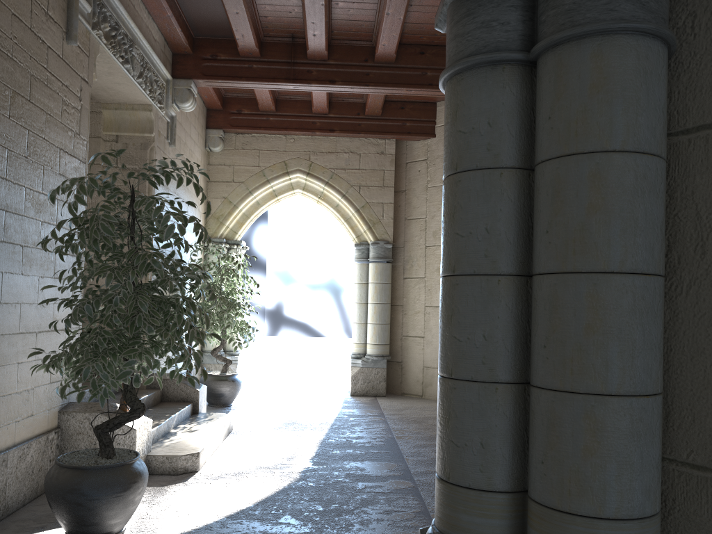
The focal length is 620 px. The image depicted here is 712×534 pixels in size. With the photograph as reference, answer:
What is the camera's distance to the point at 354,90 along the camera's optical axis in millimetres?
5515

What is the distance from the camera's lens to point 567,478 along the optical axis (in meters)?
1.19

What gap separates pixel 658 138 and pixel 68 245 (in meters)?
2.44

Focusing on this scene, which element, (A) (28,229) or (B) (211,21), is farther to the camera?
(B) (211,21)

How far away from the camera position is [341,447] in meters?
4.35

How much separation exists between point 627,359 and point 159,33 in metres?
4.87

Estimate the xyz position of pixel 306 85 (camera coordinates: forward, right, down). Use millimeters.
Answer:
(5439, -433, -1853)

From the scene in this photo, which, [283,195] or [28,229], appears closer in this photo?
[28,229]

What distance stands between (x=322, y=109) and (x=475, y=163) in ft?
18.7

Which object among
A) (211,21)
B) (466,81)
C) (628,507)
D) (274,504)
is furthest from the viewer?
(211,21)

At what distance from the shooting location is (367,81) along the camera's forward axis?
17.8 feet

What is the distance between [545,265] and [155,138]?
14.3ft

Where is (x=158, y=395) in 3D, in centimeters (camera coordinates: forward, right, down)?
(478, -153, 78)

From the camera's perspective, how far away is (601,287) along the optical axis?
1.17 m

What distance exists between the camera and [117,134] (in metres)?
4.85

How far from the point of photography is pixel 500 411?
4.32ft

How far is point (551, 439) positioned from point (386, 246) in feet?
19.1

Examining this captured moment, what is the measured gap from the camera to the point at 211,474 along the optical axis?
355cm

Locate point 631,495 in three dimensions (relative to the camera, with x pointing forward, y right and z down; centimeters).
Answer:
(116, 52, 38)

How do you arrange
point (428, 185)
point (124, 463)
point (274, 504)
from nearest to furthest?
point (124, 463) → point (274, 504) → point (428, 185)

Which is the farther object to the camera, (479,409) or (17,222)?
(17,222)

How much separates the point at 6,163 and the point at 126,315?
0.94 m

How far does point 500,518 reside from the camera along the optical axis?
4.31ft
